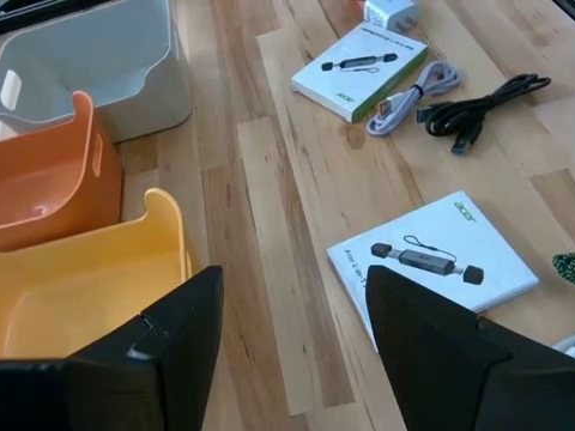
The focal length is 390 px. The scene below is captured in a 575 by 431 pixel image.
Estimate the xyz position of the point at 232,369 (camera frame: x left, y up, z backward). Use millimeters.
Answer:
(39, -111, -276)

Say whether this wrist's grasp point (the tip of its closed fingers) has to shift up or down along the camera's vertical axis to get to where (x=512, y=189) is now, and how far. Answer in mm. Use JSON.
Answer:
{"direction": "up", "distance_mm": 40}

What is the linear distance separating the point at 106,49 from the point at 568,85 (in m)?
0.493

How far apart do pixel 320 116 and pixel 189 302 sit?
1.106ft

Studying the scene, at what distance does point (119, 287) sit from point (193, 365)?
0.280m

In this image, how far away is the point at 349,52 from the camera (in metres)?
0.422

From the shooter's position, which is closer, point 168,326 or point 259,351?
point 168,326

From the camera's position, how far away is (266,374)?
0.271 metres

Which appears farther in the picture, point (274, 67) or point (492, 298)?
point (274, 67)

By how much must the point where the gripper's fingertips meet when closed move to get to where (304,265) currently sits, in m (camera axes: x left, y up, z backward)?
(-0.009, -0.019, -0.200)

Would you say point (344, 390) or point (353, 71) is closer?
point (344, 390)

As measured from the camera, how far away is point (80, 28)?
17.28 inches

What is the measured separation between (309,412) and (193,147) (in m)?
0.271

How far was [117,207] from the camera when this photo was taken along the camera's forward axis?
358 millimetres

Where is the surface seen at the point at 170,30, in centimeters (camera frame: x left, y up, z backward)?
(11.8, 18.7, -38.6)

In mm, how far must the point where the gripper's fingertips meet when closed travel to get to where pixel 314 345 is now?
182

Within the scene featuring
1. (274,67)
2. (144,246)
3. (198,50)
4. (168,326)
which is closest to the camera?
(168,326)

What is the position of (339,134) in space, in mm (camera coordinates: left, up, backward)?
(-49, 77, -374)

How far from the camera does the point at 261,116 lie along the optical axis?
15.97 inches

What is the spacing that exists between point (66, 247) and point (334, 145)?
248 mm

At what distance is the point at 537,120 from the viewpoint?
1.128 ft

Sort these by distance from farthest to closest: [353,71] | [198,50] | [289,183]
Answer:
[198,50] > [353,71] > [289,183]

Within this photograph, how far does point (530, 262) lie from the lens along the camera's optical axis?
11.09 inches

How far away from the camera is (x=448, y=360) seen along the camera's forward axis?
71 millimetres

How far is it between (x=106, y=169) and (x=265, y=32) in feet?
0.887

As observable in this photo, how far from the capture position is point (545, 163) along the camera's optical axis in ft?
1.052

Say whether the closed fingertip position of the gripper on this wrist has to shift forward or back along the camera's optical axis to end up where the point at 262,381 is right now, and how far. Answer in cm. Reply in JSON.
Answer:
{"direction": "forward", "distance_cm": 15.9}
